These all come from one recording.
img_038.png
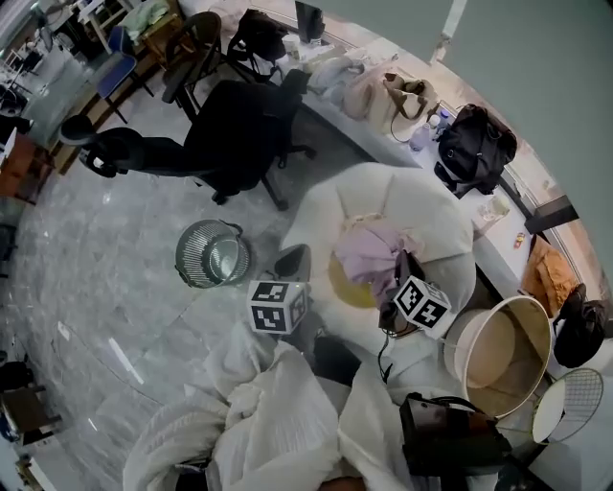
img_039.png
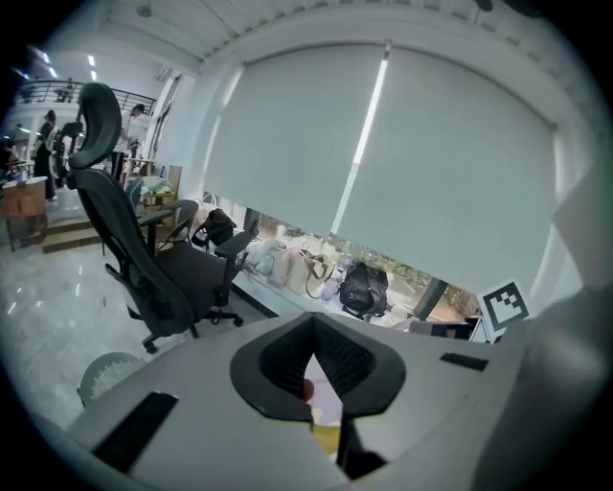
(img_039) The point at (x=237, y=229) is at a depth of 1.110 meters.
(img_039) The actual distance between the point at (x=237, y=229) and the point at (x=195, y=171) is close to 1.147 meters.
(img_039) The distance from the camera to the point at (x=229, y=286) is 0.638 meters.
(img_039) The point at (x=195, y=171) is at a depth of 1.389 meters.
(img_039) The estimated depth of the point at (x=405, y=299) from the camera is 1.090 meters.
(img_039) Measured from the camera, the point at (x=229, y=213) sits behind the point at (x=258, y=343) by 1.483 meters.
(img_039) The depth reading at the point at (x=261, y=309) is 1.099 meters.
